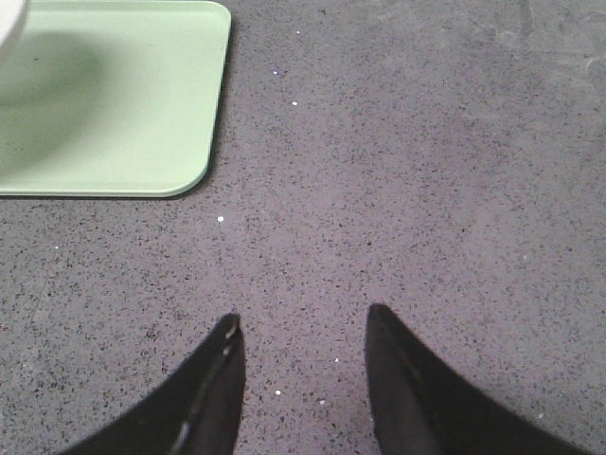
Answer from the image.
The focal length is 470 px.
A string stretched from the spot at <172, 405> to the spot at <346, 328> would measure 10 in.
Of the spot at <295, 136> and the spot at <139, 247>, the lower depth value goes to the spot at <139, 247>.
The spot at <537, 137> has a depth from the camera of 16 in.
